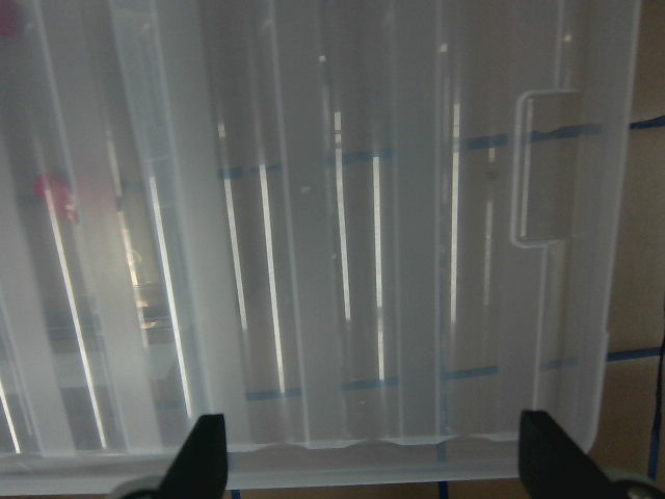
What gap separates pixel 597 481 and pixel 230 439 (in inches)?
11.30

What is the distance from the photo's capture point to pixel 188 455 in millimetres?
120

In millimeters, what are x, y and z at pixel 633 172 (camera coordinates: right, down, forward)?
(280, -70, 454)

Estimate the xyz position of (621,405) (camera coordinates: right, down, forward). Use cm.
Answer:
(31.2, 17.6, 52.7)

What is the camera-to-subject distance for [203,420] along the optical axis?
5.52 inches

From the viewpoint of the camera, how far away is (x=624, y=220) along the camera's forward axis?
46.8cm

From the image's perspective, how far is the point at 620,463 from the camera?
1.801ft

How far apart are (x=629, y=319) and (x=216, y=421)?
1.619ft

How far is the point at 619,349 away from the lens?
19.97 inches

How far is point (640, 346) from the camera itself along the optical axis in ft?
1.66

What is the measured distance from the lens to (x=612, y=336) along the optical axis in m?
0.50

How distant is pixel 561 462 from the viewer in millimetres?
118

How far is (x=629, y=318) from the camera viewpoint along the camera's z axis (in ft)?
1.63

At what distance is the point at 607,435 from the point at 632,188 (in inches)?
11.01

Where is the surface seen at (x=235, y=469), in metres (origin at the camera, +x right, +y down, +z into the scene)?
(-0.068, 0.146, 0.314)

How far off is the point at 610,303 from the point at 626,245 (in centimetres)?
6.1
